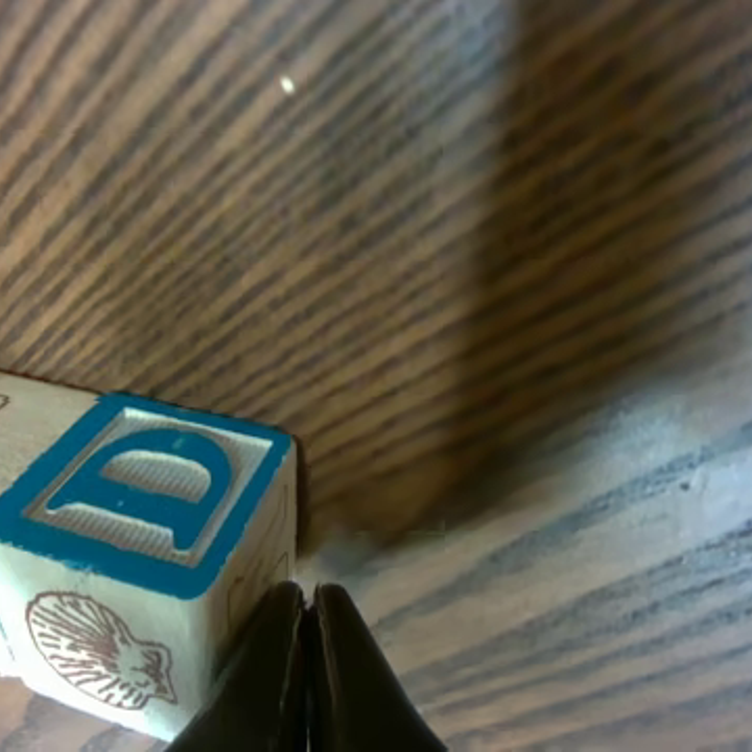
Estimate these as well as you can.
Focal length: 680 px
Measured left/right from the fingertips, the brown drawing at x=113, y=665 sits 2.3 centimetres left.
